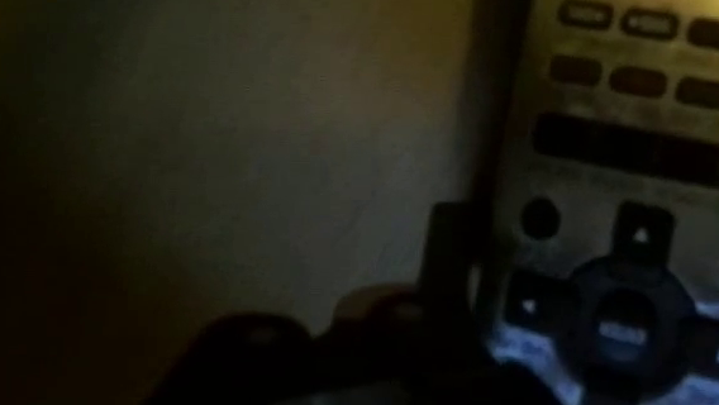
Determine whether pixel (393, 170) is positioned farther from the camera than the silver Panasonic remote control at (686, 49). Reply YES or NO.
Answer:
YES
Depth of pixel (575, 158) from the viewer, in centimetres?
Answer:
Pixel (575, 158) sits about 14.1 centimetres away.
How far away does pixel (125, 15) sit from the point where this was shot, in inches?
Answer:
I'd say 7.7 inches.
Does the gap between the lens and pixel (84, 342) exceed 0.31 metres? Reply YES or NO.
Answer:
NO
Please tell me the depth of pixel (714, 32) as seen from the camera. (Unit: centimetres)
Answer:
Approximately 13.1 centimetres.
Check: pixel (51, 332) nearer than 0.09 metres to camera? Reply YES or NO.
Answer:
NO
